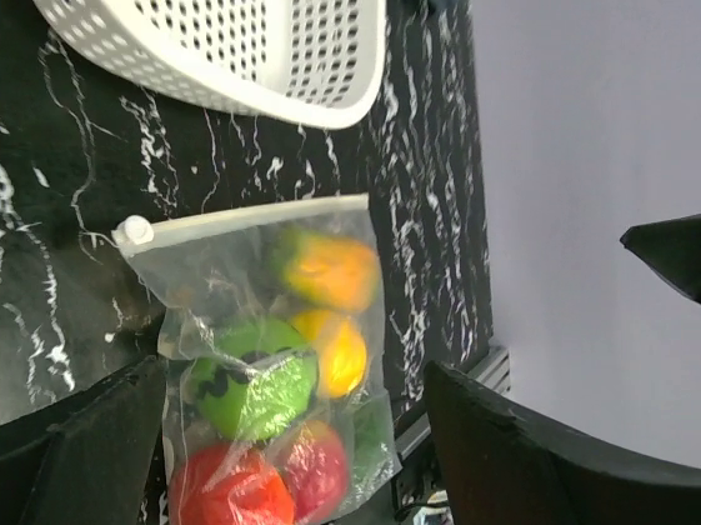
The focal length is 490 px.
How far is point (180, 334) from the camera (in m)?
0.266
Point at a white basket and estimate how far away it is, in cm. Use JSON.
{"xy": [299, 61], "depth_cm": 37.5}
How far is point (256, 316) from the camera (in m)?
0.312
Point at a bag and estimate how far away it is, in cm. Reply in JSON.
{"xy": [278, 425], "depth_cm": 29.5}
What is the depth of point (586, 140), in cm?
68.4
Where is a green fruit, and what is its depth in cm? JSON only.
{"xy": [253, 390], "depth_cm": 28.2}
